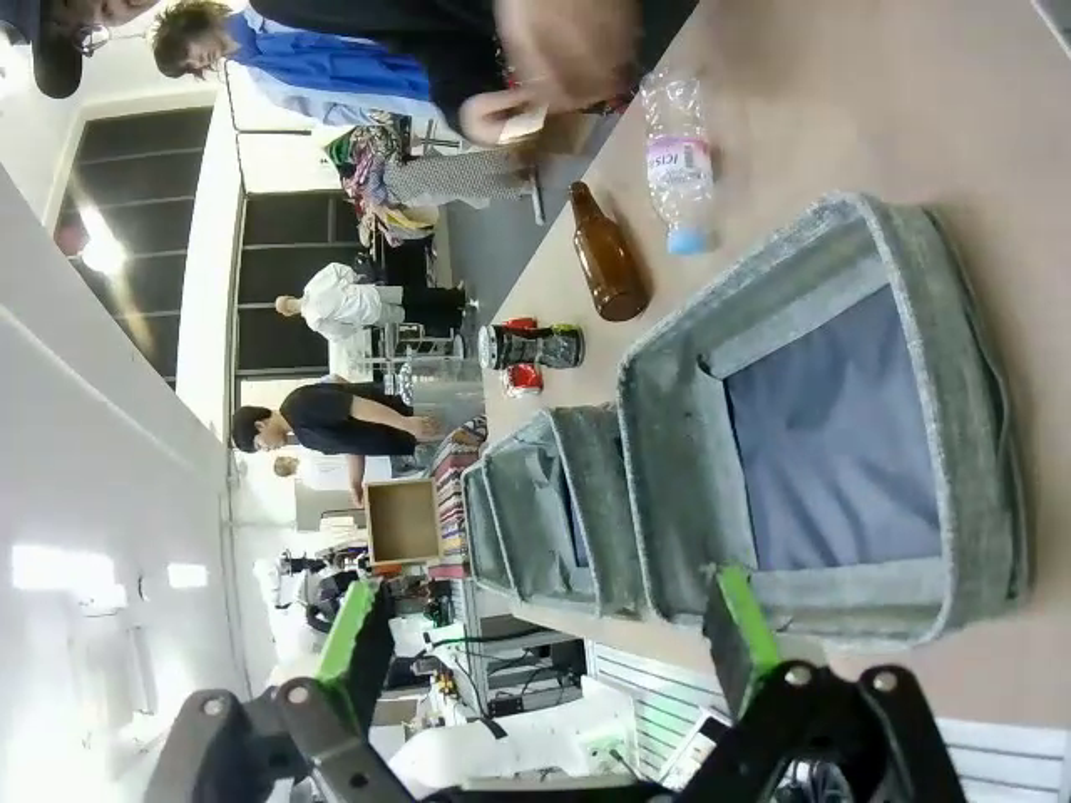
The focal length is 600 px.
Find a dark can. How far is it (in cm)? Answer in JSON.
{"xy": [531, 345], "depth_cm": 75.8}
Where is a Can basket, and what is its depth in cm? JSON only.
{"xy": [668, 467], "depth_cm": 49.3}
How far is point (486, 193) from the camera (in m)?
2.413
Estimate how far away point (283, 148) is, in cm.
478.9
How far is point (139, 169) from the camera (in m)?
4.297
